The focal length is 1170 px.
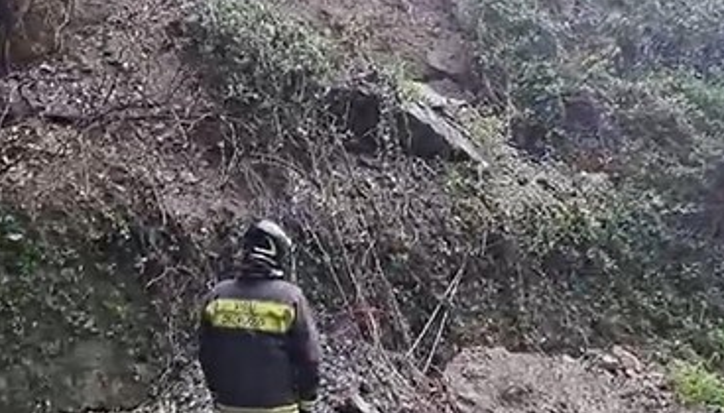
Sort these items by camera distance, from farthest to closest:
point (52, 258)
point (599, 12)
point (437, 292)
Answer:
point (599, 12)
point (437, 292)
point (52, 258)

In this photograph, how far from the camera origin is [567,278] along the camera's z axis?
13140 mm

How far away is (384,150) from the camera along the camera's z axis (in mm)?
12408

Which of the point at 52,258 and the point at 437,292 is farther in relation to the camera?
the point at 437,292

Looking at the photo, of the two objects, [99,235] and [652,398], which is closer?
[99,235]

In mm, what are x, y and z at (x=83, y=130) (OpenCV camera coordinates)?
(-2521, -684, 10695)

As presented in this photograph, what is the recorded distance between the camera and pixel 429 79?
15490mm

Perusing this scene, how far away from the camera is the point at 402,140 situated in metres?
12.7

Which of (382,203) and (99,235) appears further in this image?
(382,203)

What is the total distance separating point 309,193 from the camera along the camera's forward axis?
11.3 m

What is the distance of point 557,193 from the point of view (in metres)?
13.8

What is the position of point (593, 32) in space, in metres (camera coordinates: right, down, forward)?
(3.52, -2.64, 17.86)

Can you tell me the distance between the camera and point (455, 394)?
33.3ft

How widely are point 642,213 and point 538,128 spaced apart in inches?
72.3

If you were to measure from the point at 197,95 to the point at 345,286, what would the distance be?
2.38m

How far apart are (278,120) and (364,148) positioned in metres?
1.30

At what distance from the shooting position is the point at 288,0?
14.8 meters

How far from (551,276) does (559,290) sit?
0.67ft

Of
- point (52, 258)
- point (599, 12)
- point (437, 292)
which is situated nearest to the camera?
point (52, 258)

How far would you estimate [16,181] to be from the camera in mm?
9830

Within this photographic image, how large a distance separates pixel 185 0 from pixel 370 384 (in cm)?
488

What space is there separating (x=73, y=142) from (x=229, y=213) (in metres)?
1.51

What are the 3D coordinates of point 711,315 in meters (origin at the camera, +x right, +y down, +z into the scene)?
(4.19, 1.31, 13.95)
